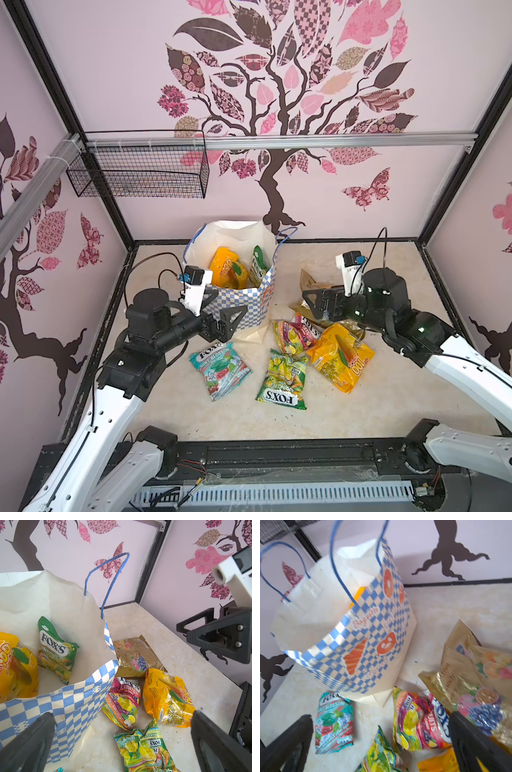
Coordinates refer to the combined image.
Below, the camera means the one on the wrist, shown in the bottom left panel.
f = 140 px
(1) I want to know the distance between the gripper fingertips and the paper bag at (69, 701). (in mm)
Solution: Roughly 88 mm.
